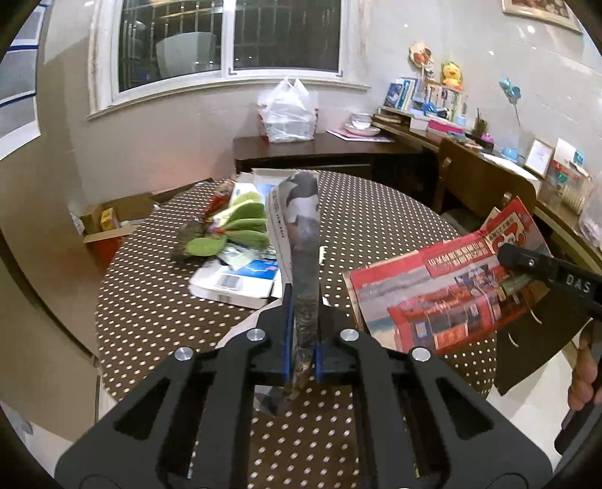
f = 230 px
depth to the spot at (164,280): 245 millimeters.
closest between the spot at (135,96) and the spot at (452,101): The spot at (135,96).
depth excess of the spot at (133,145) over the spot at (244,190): 617 millimeters.
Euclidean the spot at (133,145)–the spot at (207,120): 446 millimeters.
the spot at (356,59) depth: 1075 millimeters.
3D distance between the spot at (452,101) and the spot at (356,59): 748 millimeters.
